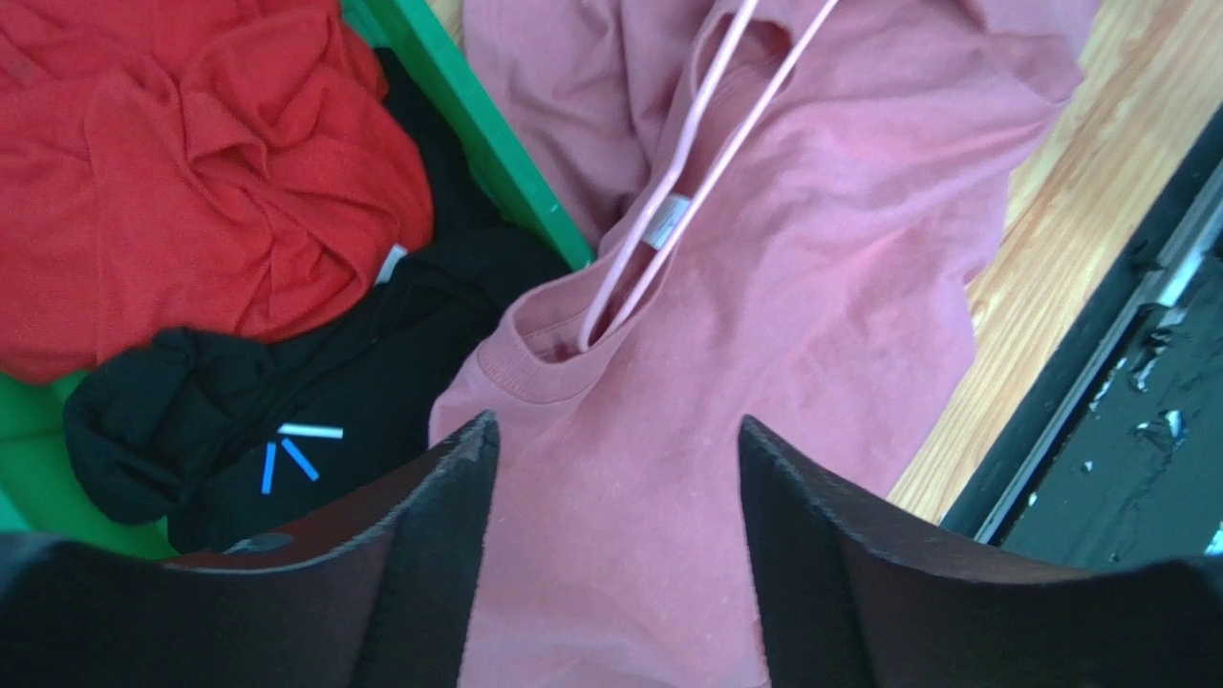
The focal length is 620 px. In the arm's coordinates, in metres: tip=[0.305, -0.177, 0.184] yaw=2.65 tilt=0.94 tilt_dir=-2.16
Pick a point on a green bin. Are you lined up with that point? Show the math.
Green bin: pixel (44, 503)
Where the gripper would land if it went straight down: (581, 412)
Gap right in the picture ≈ -0.207 m
Gap up in the picture ≈ -0.038 m
Picture right, in the arm's axes = (cos(yaw), sin(yaw)) = (cos(2.65), sin(2.65)) = (-0.882, 0.472)
Picture up, in the arm's axes = (-sin(yaw), cos(yaw)) = (-0.472, -0.882)
Move = gap right * picture right + gap up * picture up = -0.207 * (-0.882, 0.472) + (-0.038) * (-0.472, -0.882) = (0.201, -0.064) m
New position = tip + move = (0.305, -0.177) + (0.201, -0.064) = (0.506, -0.241) m
Distance to move = sqrt(0.201^2 + (-0.064)^2) = 0.211 m
Lined up (within 0.02 m)? 0.211 >= 0.02, so no
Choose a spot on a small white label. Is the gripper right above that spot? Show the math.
Small white label: pixel (673, 208)
Where the gripper would land if it went straight down: (581, 412)
Gap right in the picture ≈ 0.038 m
Gap up in the picture ≈ 0.087 m
Picture right, in the arm's axes = (cos(yaw), sin(yaw)) = (cos(2.65), sin(2.65)) = (-0.882, 0.472)
Picture up, in the arm's axes = (-sin(yaw), cos(yaw)) = (-0.472, -0.882)
Move = gap right * picture right + gap up * picture up = 0.038 * (-0.882, 0.472) + 0.087 * (-0.472, -0.882) = (-0.075, -0.059) m
New position = tip + move = (0.305, -0.177) + (-0.075, -0.059) = (0.230, -0.236) m
Distance to move = sqrt((-0.075)^2 + (-0.059)^2) = 0.095 m
Lined up (within 0.02 m)? 0.095 >= 0.02, so no
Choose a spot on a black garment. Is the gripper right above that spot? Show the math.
Black garment: pixel (176, 412)
Where the gripper would land if it went straight down: (581, 412)
Gap right in the picture ≈ -0.164 m
Gap up in the picture ≈ -0.003 m
Picture right, in the arm's axes = (cos(yaw), sin(yaw)) = (cos(2.65), sin(2.65)) = (-0.882, 0.472)
Picture up, in the arm's axes = (-sin(yaw), cos(yaw)) = (-0.472, -0.882)
Move = gap right * picture right + gap up * picture up = -0.164 * (-0.882, 0.472) + (-0.003) * (-0.472, -0.882) = (0.146, -0.075) m
New position = tip + move = (0.305, -0.177) + (0.146, -0.075) = (0.451, -0.252) m
Distance to move = sqrt(0.146^2 + (-0.075)^2) = 0.164 m
Lined up (within 0.02 m)? 0.164 >= 0.02, so no
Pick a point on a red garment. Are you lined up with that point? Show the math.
Red garment: pixel (214, 187)
Where the gripper would land if it went straight down: (581, 412)
Gap right in the picture ≈ -0.149 m
Gap up in the picture ≈ 0.088 m
Picture right, in the arm's axes = (cos(yaw), sin(yaw)) = (cos(2.65), sin(2.65)) = (-0.882, 0.472)
Picture up, in the arm's axes = (-sin(yaw), cos(yaw)) = (-0.472, -0.882)
Move = gap right * picture right + gap up * picture up = -0.149 * (-0.882, 0.472) + 0.088 * (-0.472, -0.882) = (0.090, -0.148) m
New position = tip + move = (0.305, -0.177) + (0.090, -0.148) = (0.395, -0.325) m
Distance to move = sqrt(0.090^2 + (-0.148)^2) = 0.173 m
Lined up (within 0.02 m)? 0.173 >= 0.02, so no
